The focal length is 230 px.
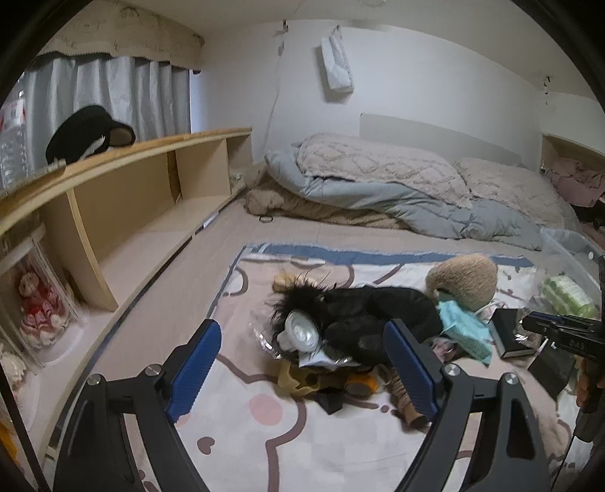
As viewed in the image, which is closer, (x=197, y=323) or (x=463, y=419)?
(x=463, y=419)

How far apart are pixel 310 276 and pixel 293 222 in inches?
13.42

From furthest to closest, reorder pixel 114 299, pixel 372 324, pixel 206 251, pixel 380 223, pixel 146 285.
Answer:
pixel 380 223
pixel 206 251
pixel 146 285
pixel 114 299
pixel 372 324

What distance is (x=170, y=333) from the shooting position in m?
0.337

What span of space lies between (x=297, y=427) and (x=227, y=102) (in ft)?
4.356

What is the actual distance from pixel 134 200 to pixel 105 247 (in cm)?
20.4

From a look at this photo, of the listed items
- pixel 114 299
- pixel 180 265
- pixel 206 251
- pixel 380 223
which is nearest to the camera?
pixel 114 299

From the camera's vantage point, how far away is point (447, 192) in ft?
2.289

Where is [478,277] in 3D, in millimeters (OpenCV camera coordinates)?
(314, 32, 318)

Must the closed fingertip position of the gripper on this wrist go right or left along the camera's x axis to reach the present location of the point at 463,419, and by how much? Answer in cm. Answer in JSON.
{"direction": "right", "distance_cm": 4.9}

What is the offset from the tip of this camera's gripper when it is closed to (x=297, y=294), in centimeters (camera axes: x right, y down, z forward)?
(-0.3, 1.1, 17.5)

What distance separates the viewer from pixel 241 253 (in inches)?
22.21

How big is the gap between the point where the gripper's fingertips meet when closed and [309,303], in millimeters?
162

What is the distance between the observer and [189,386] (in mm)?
71

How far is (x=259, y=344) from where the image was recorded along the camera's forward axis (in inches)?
12.81

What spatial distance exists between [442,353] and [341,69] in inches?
43.75

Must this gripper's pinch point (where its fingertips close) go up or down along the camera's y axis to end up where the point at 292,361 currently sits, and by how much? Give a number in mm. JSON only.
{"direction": "down", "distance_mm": 89}

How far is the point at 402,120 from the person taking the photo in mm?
942

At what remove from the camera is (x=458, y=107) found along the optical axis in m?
0.837

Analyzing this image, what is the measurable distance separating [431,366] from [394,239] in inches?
26.42

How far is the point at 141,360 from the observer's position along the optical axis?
281mm

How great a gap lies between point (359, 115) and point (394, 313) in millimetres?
1057

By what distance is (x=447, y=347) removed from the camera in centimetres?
29.6

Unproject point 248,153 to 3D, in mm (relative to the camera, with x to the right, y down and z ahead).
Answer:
(-270, -558, 1117)

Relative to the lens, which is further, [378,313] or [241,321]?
[241,321]

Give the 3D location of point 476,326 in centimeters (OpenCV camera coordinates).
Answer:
(31.7, 11.9, 31.4)

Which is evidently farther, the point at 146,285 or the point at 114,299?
the point at 146,285
